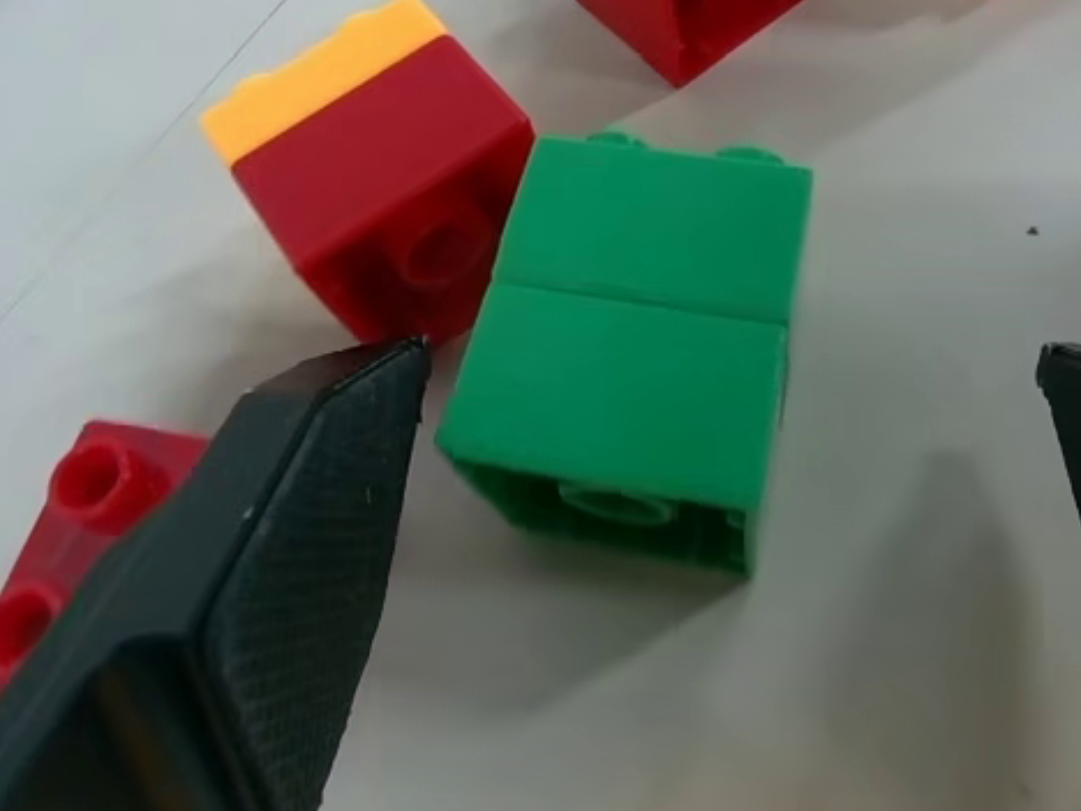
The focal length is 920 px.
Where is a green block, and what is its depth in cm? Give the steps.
Pixel: (615, 220)
Edges: (517, 198), (803, 243)
Size in the image = √((803 - 517)² + (243 - 198)²) = 290 px
Physical size ≈ 3.2 cm
Depth = focal length · physical size / size in the image = 920 · 3.2 / 290 = 10.2 cm
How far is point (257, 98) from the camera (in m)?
0.116
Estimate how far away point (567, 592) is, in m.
0.109
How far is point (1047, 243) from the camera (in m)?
0.122
